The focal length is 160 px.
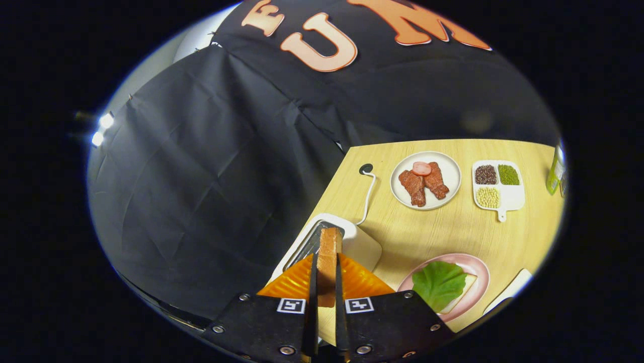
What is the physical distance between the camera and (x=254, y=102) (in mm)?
763

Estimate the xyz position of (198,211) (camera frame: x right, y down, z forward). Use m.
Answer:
(-0.633, 0.132, 0.633)

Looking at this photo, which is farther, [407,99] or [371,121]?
[371,121]

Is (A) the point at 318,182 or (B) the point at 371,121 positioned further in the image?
(A) the point at 318,182

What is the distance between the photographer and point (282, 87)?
0.785 m

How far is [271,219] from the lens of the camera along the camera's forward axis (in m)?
0.892

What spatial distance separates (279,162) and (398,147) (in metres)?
0.643

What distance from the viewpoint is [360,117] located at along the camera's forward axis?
2.527 feet

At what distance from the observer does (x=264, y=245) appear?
859 millimetres

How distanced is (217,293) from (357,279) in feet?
3.632

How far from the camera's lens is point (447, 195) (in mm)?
335

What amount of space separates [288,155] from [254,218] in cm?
45.6

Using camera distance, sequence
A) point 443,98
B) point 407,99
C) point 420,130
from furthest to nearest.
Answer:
point 420,130 > point 407,99 > point 443,98

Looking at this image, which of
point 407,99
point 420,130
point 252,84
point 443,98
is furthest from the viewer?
point 252,84

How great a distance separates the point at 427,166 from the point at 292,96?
0.831 meters

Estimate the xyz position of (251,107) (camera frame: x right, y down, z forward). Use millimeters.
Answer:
(-428, -531, 768)

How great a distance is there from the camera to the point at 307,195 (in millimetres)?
1044

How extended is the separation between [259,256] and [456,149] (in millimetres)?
1100

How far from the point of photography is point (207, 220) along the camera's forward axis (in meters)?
0.663

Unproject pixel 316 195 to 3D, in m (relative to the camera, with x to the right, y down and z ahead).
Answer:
(-0.065, 0.053, 1.065)

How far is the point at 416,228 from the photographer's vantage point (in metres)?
0.347

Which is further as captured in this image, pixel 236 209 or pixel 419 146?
pixel 236 209

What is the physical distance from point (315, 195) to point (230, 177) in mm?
539
